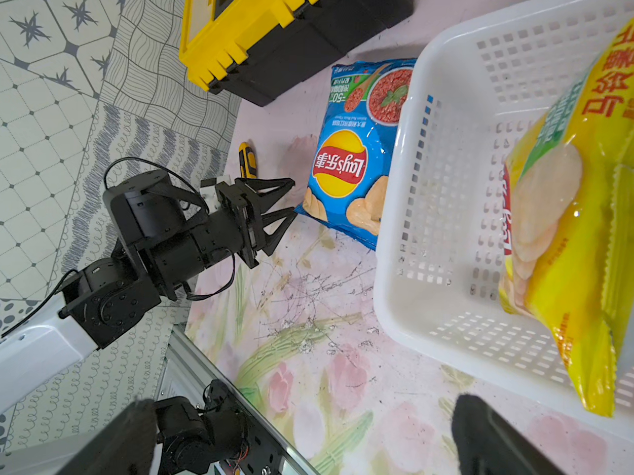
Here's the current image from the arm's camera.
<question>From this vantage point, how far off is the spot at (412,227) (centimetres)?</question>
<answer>33.4 centimetres.</answer>
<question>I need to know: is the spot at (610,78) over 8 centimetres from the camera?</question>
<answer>Yes.</answer>
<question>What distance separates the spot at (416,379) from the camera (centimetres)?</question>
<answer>38.7 centimetres.</answer>
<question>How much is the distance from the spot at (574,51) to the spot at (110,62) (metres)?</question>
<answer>0.687 metres.</answer>
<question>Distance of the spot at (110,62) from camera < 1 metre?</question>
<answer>Yes.</answer>
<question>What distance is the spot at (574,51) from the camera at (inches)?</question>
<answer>11.2 inches.</answer>
